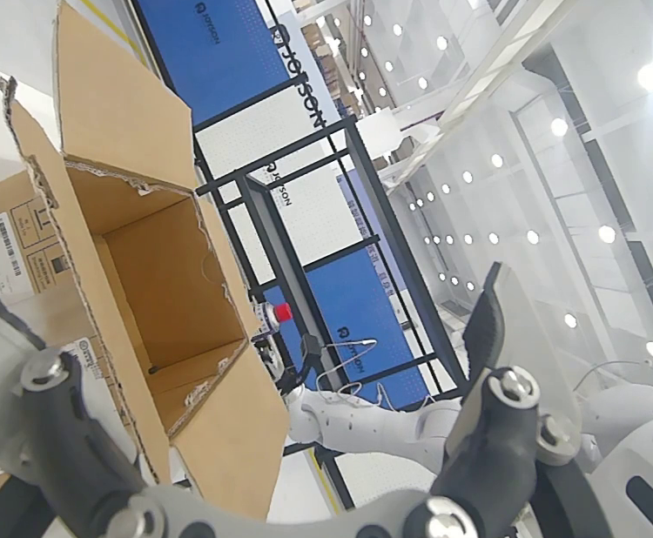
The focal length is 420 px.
Operator: Please tell me the depth of point (452, 152) as seen from the camera. (in feet) Round it.
Robot: About 20 ft
Operator: How far does the box at (138, 272) lie from the point of view of this shot? (in feet) Round it.
Robot: About 2 ft
Operator: how far away is point (358, 96) from the box at (138, 272)
(in feet) Round it.
Robot: About 19 ft
Operator: So is point (405, 50) further from the camera than 8 ft, would you say? Write 1 for yes and 0 for no.
Robot: 1
